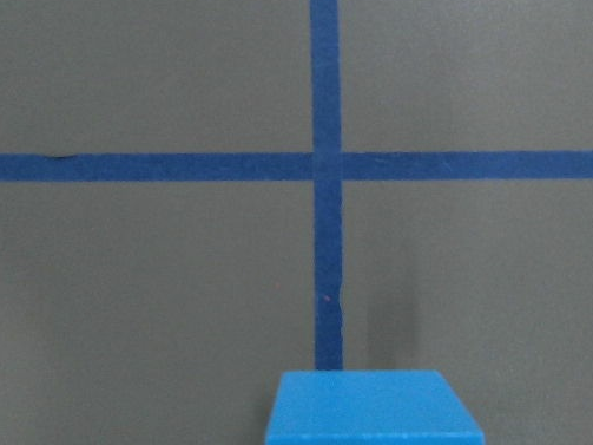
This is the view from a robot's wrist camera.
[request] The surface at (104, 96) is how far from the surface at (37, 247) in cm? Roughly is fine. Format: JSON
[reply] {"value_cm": 6}
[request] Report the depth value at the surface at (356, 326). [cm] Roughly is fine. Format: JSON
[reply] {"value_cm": 19}
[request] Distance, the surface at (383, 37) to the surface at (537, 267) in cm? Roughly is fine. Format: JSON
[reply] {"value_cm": 10}
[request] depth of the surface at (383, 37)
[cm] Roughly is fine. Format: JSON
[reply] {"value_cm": 19}
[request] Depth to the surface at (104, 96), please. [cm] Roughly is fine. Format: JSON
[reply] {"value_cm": 19}
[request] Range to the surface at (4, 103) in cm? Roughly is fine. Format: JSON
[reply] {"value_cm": 20}
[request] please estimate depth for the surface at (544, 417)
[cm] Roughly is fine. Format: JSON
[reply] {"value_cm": 19}
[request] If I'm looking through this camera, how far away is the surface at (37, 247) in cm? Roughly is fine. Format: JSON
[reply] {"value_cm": 20}
